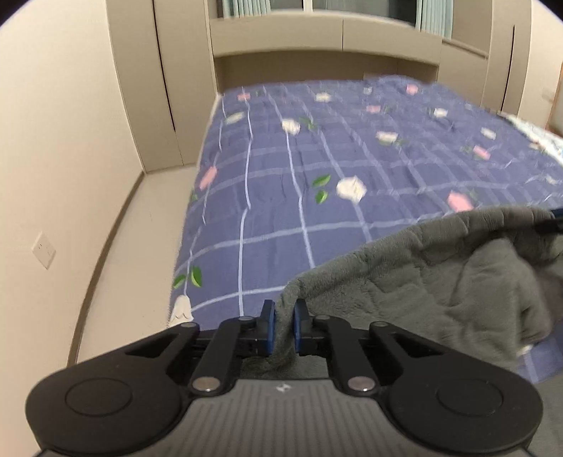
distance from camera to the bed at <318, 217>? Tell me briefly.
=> Around 30 centimetres.
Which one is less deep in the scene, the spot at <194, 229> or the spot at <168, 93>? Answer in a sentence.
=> The spot at <194, 229> is closer.
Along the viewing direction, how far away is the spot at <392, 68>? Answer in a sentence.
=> It's 137 centimetres away.
